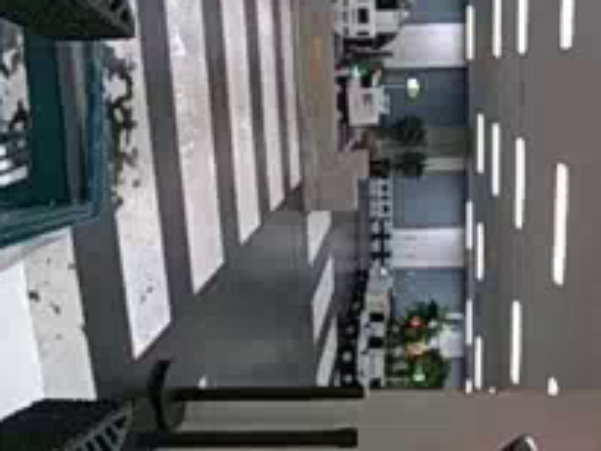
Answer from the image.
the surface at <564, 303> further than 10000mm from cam No.
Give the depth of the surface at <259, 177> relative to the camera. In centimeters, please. 465.1cm.
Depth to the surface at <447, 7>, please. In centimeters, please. 1210.0cm.
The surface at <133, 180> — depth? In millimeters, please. 2617mm.
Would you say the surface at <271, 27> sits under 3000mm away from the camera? No.
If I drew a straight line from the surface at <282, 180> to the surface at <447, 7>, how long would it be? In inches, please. 323.2in.
